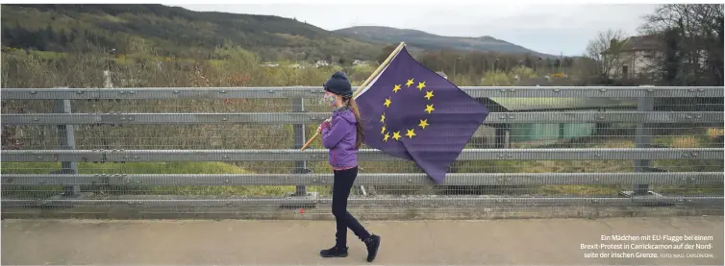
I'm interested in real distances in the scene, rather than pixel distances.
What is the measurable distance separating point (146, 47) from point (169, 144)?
10.3 meters

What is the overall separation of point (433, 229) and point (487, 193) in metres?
0.77

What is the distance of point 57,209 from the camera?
16.5 feet

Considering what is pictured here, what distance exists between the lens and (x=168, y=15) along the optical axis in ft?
125

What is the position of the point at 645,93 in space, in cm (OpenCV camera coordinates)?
(268, -37, 480)

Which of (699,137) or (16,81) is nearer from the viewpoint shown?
(699,137)

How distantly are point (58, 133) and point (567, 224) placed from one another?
5033mm

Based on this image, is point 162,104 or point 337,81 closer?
point 337,81

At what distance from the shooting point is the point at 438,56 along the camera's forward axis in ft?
139

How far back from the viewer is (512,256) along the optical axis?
4195 mm

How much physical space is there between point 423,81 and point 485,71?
4386 centimetres

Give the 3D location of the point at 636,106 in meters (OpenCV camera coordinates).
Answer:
(2.66, -0.26, 4.94)

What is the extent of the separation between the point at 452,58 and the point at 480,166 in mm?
40298

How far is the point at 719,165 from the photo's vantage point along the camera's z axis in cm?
516

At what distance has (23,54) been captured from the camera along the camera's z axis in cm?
1038

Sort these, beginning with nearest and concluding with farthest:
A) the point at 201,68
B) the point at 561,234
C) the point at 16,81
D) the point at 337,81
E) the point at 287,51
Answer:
the point at 337,81 < the point at 561,234 < the point at 16,81 < the point at 201,68 < the point at 287,51

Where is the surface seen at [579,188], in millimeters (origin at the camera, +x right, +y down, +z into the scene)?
(2510, 646, 5883)

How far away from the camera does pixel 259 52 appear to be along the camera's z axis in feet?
73.5

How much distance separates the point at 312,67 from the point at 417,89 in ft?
60.2

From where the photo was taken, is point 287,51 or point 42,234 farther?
point 287,51

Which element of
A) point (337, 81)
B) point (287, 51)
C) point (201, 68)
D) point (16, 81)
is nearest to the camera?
point (337, 81)

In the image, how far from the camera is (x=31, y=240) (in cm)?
452

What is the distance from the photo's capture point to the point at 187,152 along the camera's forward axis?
16.0ft
